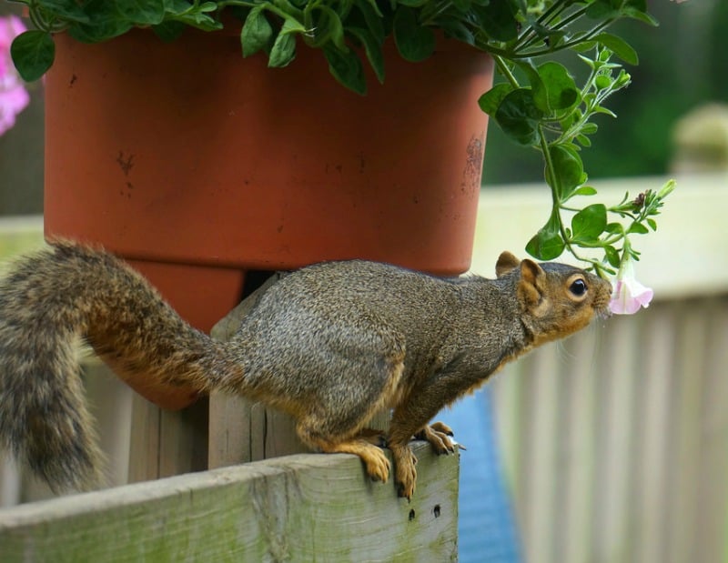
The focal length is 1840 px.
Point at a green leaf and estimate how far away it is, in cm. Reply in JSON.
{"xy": [520, 116], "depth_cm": 107.7}
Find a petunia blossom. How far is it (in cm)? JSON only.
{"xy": [629, 292], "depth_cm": 110.2}
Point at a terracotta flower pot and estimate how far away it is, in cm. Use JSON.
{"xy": [259, 161], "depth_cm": 106.8}
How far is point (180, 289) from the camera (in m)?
1.094
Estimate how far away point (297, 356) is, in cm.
106.1
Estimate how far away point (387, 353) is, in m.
1.074
